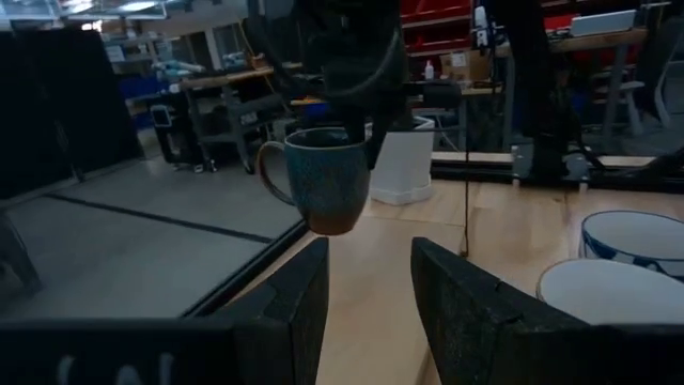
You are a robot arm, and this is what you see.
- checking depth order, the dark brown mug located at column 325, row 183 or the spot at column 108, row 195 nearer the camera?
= dark brown mug located at column 325, row 183
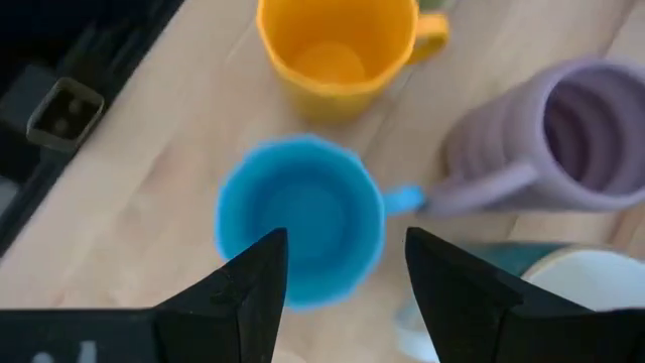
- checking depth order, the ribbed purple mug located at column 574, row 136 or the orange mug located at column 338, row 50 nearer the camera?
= ribbed purple mug
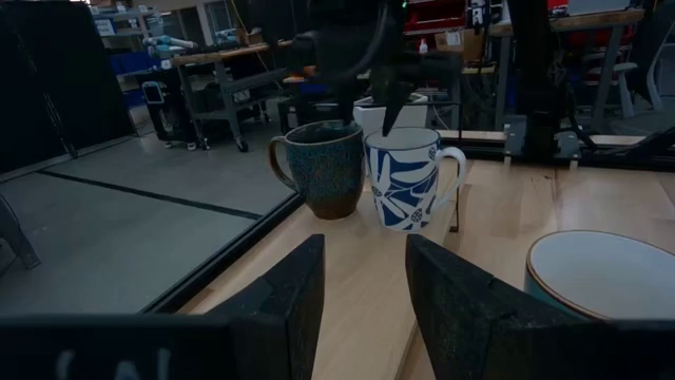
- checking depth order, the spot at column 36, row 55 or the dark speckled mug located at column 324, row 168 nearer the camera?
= dark speckled mug located at column 324, row 168
